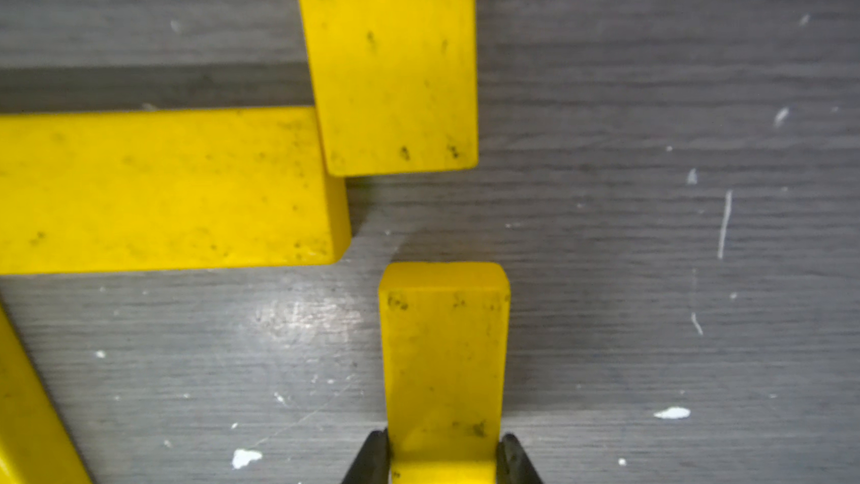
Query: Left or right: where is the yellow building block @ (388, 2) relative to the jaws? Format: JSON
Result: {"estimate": "left"}
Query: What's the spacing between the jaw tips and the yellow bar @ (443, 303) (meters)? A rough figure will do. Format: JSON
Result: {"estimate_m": 0.05}
